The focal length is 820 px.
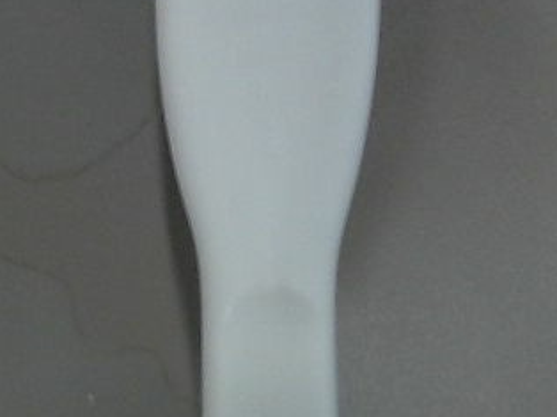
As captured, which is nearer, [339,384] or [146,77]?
[146,77]

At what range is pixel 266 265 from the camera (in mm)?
138

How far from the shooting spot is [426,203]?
0.207 metres

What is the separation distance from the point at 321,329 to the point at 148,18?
8.7 centimetres

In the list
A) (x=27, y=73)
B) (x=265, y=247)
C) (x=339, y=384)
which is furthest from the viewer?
(x=339, y=384)

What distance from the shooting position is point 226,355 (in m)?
0.138

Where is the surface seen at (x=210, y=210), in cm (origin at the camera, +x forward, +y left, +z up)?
(13.8, 1.2, 0.0)

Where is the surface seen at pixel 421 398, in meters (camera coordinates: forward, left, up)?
(0.220, -0.037, -0.049)

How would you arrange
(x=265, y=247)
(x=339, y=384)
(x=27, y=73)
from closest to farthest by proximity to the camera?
(x=265, y=247)
(x=27, y=73)
(x=339, y=384)

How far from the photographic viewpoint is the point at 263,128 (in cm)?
13.6

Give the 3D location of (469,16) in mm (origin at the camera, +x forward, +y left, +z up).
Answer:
(197, -45, 45)

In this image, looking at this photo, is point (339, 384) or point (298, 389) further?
point (339, 384)

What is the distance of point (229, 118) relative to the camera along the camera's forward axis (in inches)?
5.35

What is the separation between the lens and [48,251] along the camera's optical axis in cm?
19.6

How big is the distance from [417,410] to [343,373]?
2.3 centimetres

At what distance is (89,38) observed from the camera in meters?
0.186

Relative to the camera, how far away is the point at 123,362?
20.6cm

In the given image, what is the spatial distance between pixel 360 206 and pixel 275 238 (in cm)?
7.0

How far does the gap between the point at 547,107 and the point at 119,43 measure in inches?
4.11

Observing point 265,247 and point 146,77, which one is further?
point 146,77

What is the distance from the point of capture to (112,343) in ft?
0.670

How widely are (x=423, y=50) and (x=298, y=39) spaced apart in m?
0.070
